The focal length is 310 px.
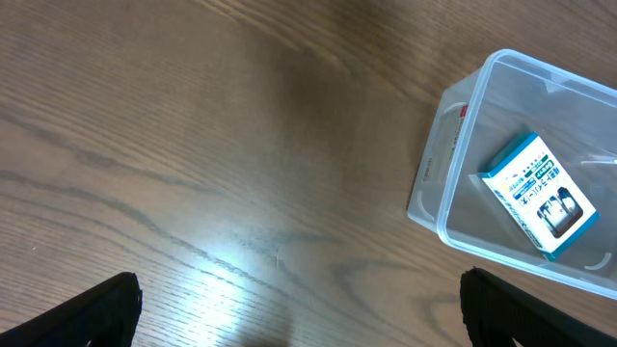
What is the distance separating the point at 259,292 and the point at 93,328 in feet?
0.96

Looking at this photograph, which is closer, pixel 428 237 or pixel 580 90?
pixel 580 90

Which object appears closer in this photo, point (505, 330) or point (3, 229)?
point (505, 330)

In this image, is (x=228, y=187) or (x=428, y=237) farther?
(x=428, y=237)

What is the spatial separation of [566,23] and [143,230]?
1.870 feet

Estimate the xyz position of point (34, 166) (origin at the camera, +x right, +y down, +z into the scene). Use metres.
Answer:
(-0.287, -0.008, 0.321)

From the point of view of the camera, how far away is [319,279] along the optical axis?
1.174 ft

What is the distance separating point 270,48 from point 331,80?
0.08m

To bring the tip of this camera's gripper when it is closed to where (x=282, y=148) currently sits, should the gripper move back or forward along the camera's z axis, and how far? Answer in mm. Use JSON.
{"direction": "forward", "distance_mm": 257}

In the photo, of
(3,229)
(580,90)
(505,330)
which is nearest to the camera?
(505,330)

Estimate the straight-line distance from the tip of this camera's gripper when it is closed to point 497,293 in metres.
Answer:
0.05

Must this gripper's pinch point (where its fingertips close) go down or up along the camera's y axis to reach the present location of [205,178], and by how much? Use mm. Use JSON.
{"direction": "up", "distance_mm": 29}

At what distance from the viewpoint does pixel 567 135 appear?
0.39 m

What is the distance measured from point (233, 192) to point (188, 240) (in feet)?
0.23

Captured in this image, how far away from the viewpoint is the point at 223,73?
34.4 cm

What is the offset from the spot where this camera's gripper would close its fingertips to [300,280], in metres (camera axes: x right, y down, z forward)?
(-0.011, 0.086, 0.260)

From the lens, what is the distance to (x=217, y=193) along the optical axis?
344 mm

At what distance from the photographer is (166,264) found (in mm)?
338

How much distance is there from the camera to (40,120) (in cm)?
32.2

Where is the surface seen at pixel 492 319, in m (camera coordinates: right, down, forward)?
(0.047, 0.038, 0.081)

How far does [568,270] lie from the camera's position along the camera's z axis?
39.5cm

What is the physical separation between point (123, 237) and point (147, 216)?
34 mm

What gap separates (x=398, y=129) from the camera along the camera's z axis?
0.37 m

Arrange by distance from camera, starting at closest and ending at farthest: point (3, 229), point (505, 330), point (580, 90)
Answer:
point (505, 330), point (580, 90), point (3, 229)

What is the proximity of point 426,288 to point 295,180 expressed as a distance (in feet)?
0.67

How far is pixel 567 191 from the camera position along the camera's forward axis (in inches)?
14.04

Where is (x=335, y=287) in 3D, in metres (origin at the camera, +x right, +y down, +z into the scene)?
(0.029, 0.131, 0.360)
